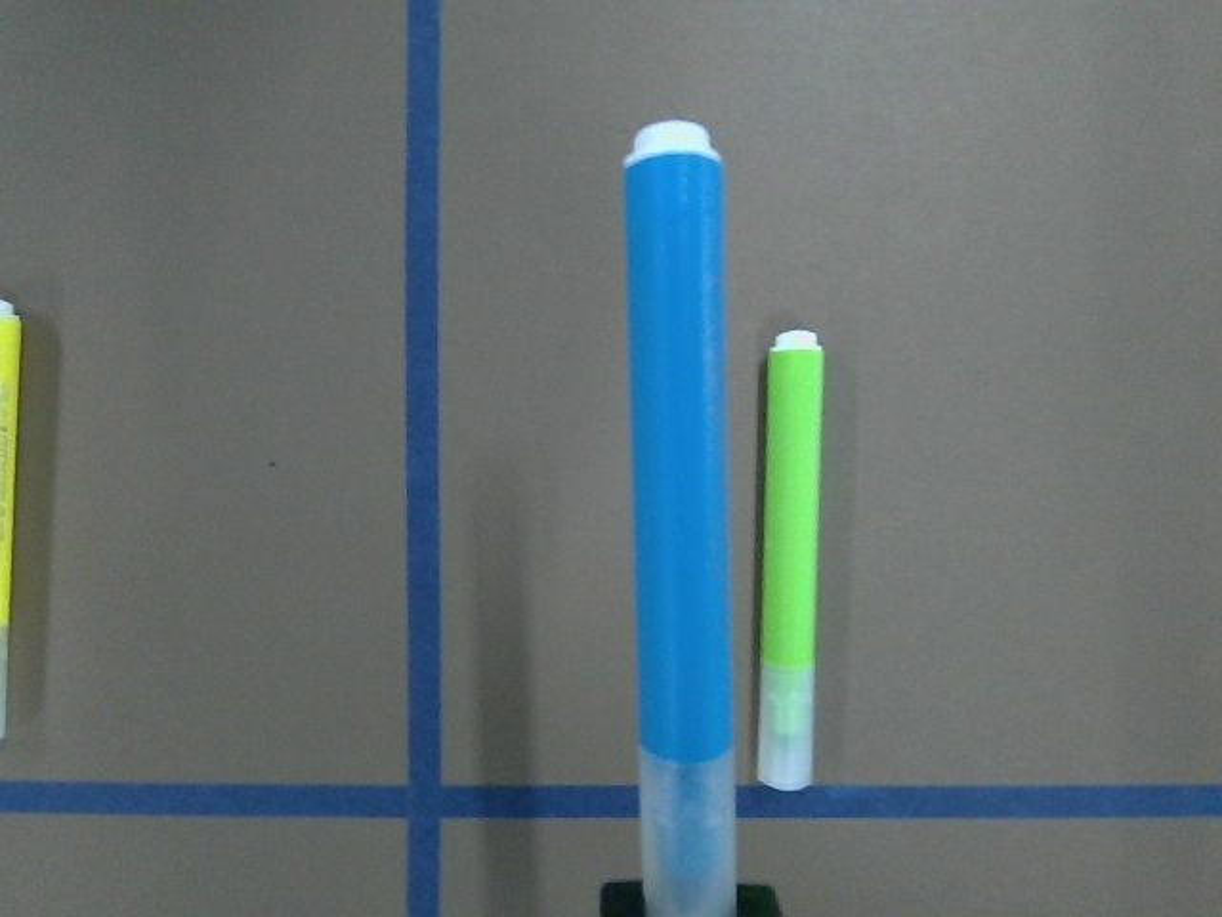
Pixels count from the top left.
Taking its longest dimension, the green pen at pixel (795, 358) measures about 13.2 centimetres.
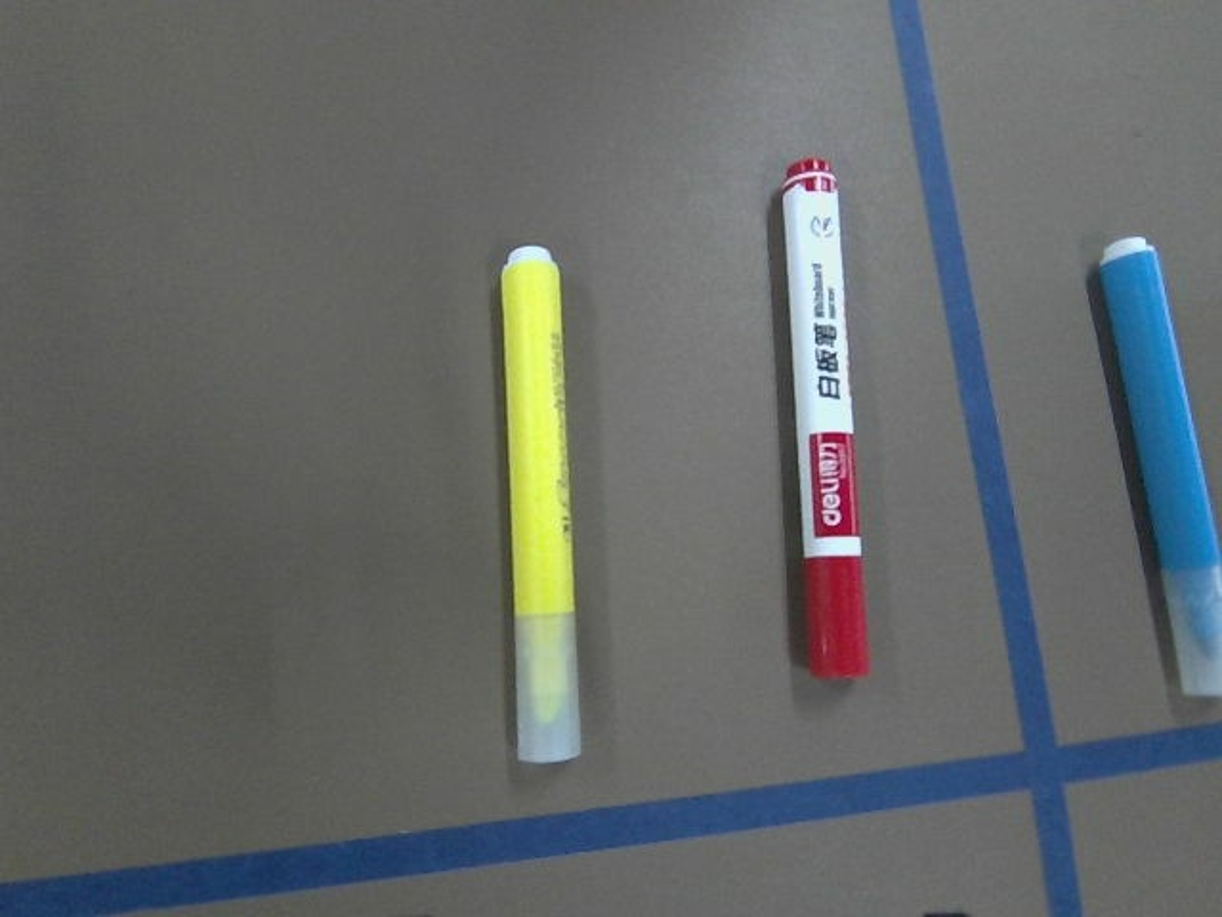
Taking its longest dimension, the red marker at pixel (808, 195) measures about 14.5 centimetres.
